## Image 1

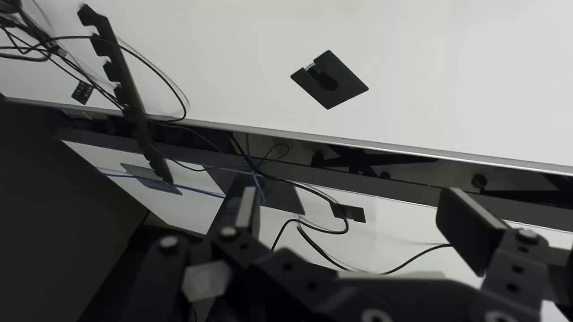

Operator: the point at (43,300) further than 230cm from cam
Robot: no
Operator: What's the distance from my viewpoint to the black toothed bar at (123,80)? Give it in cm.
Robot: The black toothed bar at (123,80) sits about 57.9cm away.
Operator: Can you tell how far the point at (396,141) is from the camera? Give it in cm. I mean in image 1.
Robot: Estimated at 49.4cm.
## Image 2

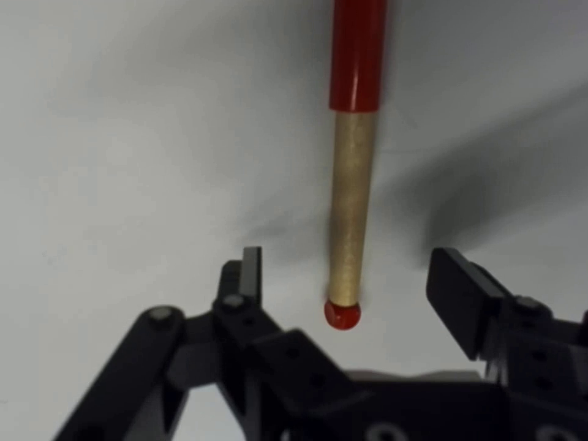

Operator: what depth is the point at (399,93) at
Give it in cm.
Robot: Roughly 15.7cm.
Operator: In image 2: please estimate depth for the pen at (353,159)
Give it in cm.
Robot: That's 15.6cm.
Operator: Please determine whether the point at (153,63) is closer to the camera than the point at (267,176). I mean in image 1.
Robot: yes
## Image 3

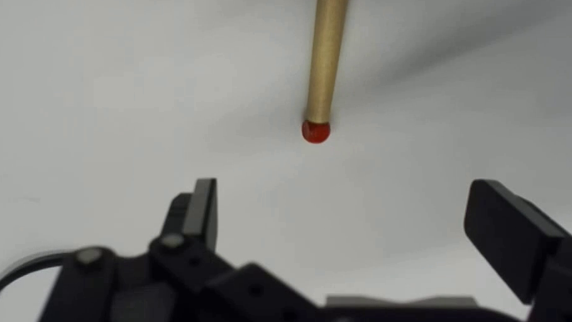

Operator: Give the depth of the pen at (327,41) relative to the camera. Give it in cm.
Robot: Maybe 21.0cm.
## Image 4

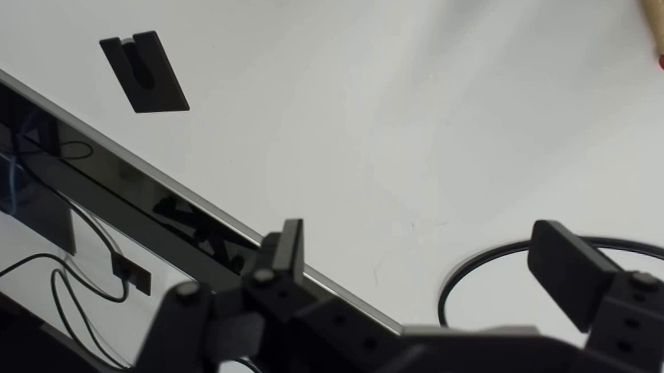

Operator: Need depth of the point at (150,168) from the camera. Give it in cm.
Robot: The camera is 48.4cm from the point at (150,168).
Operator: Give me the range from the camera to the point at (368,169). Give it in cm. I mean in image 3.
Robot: Looks like 24.6cm.
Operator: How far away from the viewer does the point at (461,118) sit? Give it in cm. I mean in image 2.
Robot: Approximately 15.8cm.
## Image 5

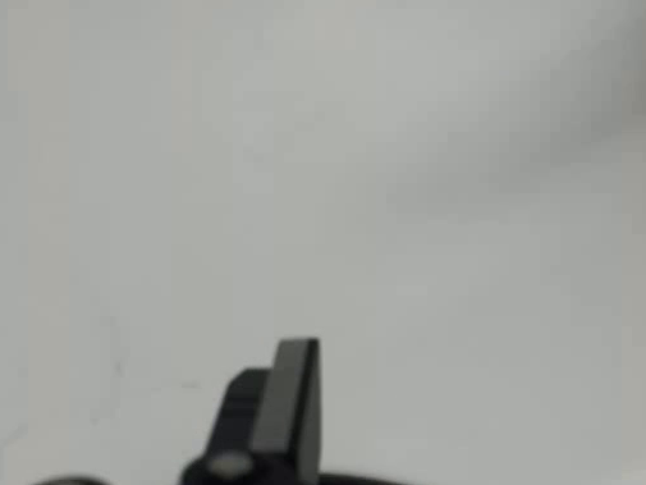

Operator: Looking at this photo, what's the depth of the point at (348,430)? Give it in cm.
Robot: It's roughly 32.4cm from the lens.
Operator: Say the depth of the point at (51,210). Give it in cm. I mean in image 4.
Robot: I'd say 65.5cm.
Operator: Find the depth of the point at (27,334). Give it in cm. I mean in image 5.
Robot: 35.9cm from the camera.
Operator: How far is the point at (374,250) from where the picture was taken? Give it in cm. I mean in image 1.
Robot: About 90.6cm from the camera.
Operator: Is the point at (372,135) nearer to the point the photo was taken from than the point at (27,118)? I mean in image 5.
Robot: yes
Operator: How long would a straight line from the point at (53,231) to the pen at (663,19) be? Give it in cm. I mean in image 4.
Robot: The distance is about 80.8cm.
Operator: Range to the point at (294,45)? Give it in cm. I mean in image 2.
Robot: Around 15.4cm.
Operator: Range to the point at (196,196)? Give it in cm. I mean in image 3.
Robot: I'd say 13.9cm.
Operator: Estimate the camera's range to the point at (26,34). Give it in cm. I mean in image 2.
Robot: The camera is 16.1cm from the point at (26,34).
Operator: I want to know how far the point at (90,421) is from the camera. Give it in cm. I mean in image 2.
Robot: I'd say 8.0cm.
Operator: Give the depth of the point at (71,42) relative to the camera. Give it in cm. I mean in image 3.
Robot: 23.7cm, roughly.
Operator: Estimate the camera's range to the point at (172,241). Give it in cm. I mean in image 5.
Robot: Estimated at 31.5cm.
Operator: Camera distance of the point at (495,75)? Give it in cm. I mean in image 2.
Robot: Around 15.2cm.
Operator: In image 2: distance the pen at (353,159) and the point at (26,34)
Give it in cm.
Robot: I get 12.9cm.
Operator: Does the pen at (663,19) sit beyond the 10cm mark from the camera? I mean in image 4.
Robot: yes
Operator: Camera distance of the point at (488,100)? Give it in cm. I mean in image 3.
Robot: Somewhere near 22.2cm.
